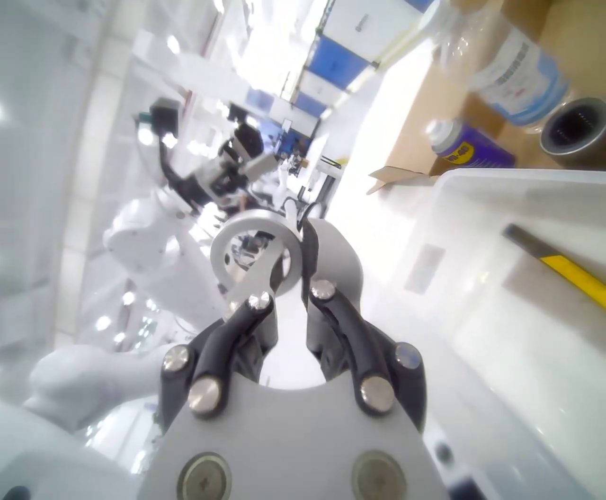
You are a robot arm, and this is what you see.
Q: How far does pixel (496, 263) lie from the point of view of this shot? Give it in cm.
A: About 24.6 cm
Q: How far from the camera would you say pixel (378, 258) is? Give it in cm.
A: About 47.8 cm
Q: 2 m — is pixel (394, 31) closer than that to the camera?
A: Nope
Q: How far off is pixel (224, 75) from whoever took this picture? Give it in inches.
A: About 154.2 in
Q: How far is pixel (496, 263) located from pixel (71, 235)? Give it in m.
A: About 4.211 m
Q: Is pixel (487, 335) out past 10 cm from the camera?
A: Yep
